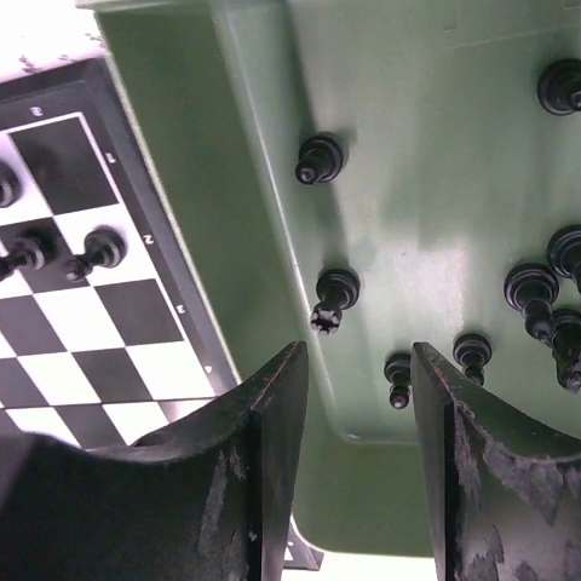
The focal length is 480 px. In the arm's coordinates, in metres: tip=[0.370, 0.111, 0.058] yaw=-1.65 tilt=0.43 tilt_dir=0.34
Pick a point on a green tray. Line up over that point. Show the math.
Green tray: pixel (454, 159)
Going straight down, the gripper lands at: (379, 288)
Offset right in the image ~ 0.026 m
Offset up in the image ~ 0.053 m
Image right, in the arm's axes = (cos(yaw), sin(yaw)) = (cos(-1.65), sin(-1.65)) = (-0.079, -0.997)
Image up, in the arm's axes = (-sin(yaw), cos(yaw)) = (0.997, -0.079)
Move = offset right * image right + offset up * image up = 0.026 * (-0.079, -0.997) + 0.053 * (0.997, -0.079) = (0.051, -0.030) m
Target = tip + move = (0.370, 0.111) + (0.051, -0.030) = (0.421, 0.081) m
Distance to move = sqrt(0.051**2 + (-0.030)**2) = 0.059 m
Lined up before the move (within 0.02 m)? 0.059 >= 0.02, so no
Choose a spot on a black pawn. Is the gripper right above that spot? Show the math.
Black pawn: pixel (396, 379)
Going straight down, the gripper lands at: (379, 288)
Offset right in the image ~ 0.009 m
Offset up in the image ~ -0.038 m
Image right, in the arm's axes = (cos(yaw), sin(yaw)) = (cos(-1.65), sin(-1.65)) = (-0.079, -0.997)
Image up, in the arm's axes = (-sin(yaw), cos(yaw)) = (0.997, -0.079)
Move = offset right * image right + offset up * image up = 0.009 * (-0.079, -0.997) + (-0.038) * (0.997, -0.079) = (-0.039, -0.006) m
Target = tip + move = (0.370, 0.111) + (-0.039, -0.006) = (0.331, 0.105) m
Distance to move = sqrt((-0.039)**2 + (-0.006)**2) = 0.039 m
Lined up (within 0.02 m)? 0.039 >= 0.02, so no
